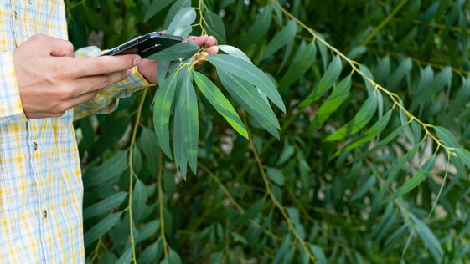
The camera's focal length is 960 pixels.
distance camera to the smartphone at (146, 45) = 1.34 metres
the green leaf at (185, 124) distance from viewpoint = 1.28 metres
the spot at pixel (9, 176) observed depth = 1.39 metres
